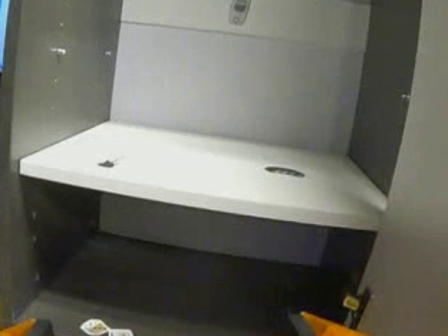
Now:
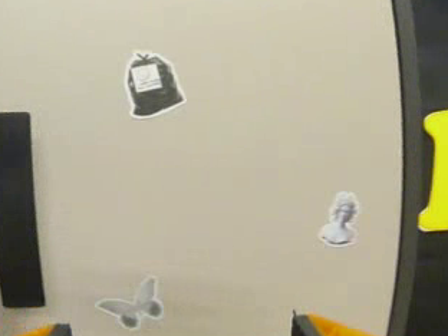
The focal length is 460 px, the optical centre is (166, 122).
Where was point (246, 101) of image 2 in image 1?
moved
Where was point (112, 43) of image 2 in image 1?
moved
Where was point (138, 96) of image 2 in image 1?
moved
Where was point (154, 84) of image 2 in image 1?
moved
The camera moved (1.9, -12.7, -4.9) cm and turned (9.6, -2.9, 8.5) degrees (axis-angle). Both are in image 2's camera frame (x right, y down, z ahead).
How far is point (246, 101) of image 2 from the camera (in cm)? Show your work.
In image 1: it moved, so can't triangulate
Depth by eye ~ 30.5 cm
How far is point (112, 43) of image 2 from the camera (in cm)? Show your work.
In image 1: it moved, so can't triangulate
Depth by eye ~ 28.7 cm
